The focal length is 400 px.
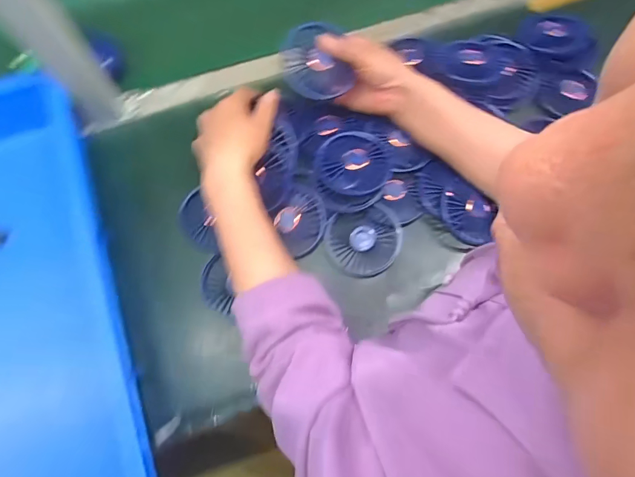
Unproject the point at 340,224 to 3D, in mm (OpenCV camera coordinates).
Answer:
(29, -17, 498)

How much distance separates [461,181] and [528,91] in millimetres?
174

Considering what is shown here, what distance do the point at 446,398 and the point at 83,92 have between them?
0.516m

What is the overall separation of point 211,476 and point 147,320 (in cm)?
35.5

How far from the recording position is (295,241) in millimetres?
487

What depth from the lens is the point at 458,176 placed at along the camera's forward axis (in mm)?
493

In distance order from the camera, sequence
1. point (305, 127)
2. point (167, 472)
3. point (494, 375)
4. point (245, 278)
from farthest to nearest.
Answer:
point (167, 472), point (305, 127), point (245, 278), point (494, 375)

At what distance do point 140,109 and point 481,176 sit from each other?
444 mm

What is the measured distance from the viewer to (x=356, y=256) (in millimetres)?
484

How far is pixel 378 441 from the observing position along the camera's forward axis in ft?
0.675

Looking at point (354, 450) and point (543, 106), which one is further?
point (543, 106)

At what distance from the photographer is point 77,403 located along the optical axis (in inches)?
21.84

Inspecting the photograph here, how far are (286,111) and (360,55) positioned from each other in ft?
0.383

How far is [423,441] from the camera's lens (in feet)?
0.640

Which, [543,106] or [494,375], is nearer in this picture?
[494,375]

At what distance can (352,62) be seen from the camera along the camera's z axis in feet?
1.514

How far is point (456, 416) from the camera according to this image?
20.1cm

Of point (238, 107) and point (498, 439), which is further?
point (238, 107)

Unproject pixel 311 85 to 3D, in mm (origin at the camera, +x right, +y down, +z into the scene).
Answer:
(-7, -175, 464)

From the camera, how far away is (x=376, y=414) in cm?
22.1

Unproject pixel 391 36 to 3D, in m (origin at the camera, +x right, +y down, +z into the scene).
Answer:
(0.107, -0.292, 0.586)

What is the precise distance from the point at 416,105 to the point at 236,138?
8.30 inches

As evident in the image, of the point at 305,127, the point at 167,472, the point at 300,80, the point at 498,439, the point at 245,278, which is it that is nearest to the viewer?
the point at 498,439
